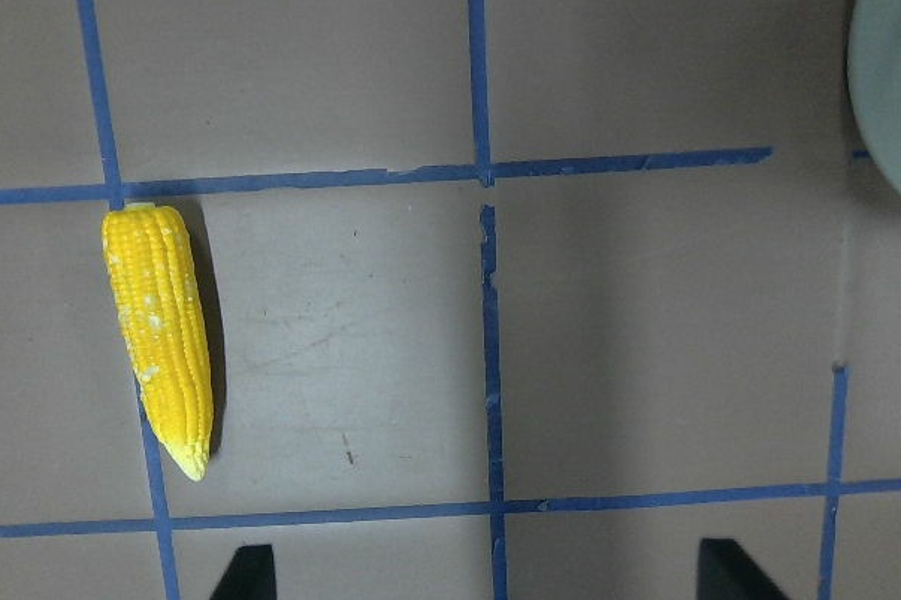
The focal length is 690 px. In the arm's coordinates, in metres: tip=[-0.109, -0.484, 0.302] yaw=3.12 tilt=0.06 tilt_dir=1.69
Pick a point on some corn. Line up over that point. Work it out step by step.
Corn: pixel (145, 239)
Where the gripper would land: (444, 315)
Gap right in the picture ≈ -0.177 m
Gap up in the picture ≈ 0.058 m
Picture right, in the arm's axes = (cos(yaw), sin(yaw)) = (cos(3.12), sin(3.12)) = (-1.000, 0.022)
Picture up, in the arm's axes = (-sin(yaw), cos(yaw)) = (-0.022, -1.000)
Move = gap right · picture right + gap up · picture up = -0.177 · (-1.000, 0.022) + 0.058 · (-0.022, -1.000) = (0.176, -0.062) m
New position = tip + move = (-0.109, -0.484) + (0.176, -0.062) = (0.067, -0.546) m
Length of the move = √(0.176² + (-0.062)²) = 0.187 m
Lined up to begin with (within 0.02 m)? 0.187 ≥ 0.02, so no
